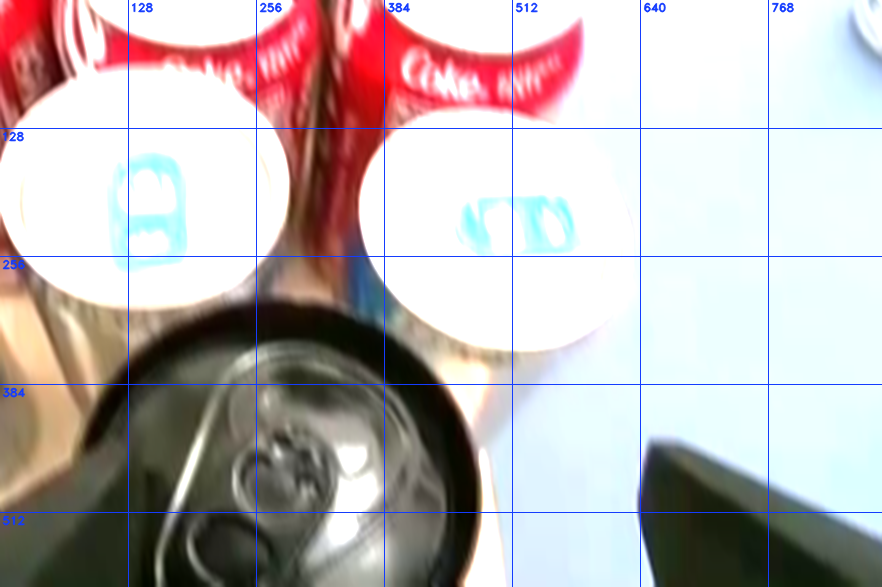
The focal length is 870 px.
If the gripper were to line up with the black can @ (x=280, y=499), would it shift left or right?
Left
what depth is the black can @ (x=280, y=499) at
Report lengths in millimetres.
122 millimetres
